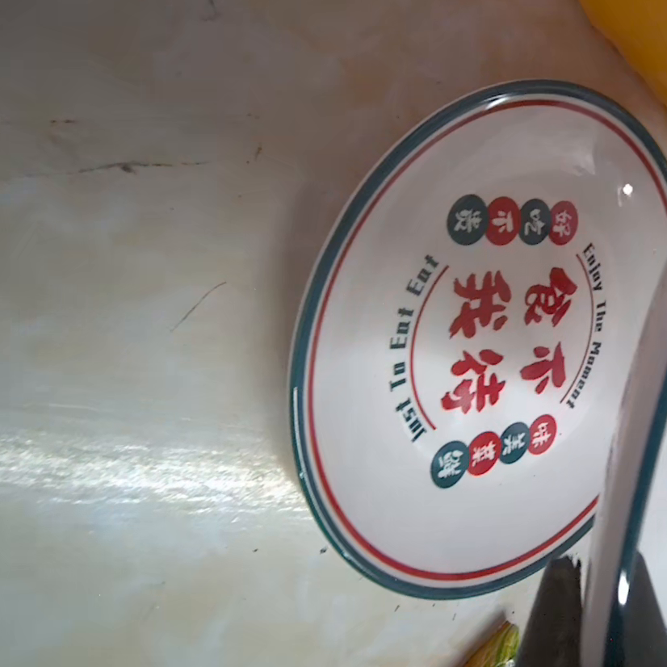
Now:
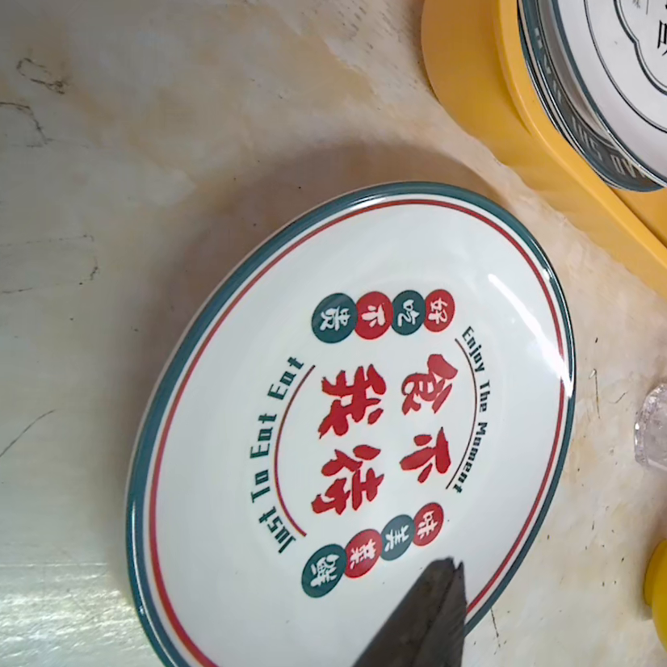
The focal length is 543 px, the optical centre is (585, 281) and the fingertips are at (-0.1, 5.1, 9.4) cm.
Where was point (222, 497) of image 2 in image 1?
[367, 381]
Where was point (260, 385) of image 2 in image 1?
[400, 279]
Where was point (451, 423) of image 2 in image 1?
[568, 339]
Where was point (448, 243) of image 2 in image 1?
[576, 152]
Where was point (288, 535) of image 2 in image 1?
[420, 427]
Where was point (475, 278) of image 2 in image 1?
[599, 192]
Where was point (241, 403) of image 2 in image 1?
[384, 294]
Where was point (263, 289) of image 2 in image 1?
[407, 182]
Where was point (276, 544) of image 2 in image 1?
[410, 433]
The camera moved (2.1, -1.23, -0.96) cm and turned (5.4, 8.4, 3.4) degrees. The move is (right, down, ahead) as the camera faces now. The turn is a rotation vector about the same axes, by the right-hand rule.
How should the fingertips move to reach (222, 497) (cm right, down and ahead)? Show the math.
In image 1: (367, 381)
Lens distortion: small
Corrected for the turn = (367, 381) rotated by (-5.4, -8.4, -3.4) degrees = (270, 461)
Disparity in x = 270 − 222 = 48 px
Pixels from centre = 270 − 585 = -315 px
Depth = (focal length × move right − pixels from centre × move ahead) / disparity = (543 × 2.1 − (-315) × (-0.96)) / 48 = (1140.3 − 302.4) / 48 = 837.9 / 48 = 17.5 cm
Right of the camera ≈ -11.7 cm
Down from the camera ≈ 6.5 cm
Offset = (right, down, depth) − fingertips = (-11.7, 6.5, 17.5) − (-0.1, 5.1, 9.4) = (-11.6, 1.4, 8.1) cm
Between the fingers? no
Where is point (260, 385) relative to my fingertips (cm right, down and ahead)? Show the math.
In image 1: (400, 279)
Lens distortion: small
Corrected for the turn = (400, 279) rotated by (-5.4, -8.4, -3.4) degrees = (306, 346)
Disparity in x = 306 − 260 = 46 px
Pixels from centre = 306 − 585 = -279 px
Depth = (focal length × move right − pixels from centre × move ahead) / disparity = (543 × 2.1 − (-279) × (-0.96)) / 46 = (1140.3 − 267.84) / 46 = 872.46 / 46 = 19.0 cm
Right of the camera ≈ -11.4 cm
Down from the camera ≈ 3.4 cm
Offset = (right, down, depth) − fingertips = (-11.4, 3.4, 19.0) − (-0.1, 5.1, 9.4) = (-11.3, -1.7, 9.6) cm
Between the fingers? no
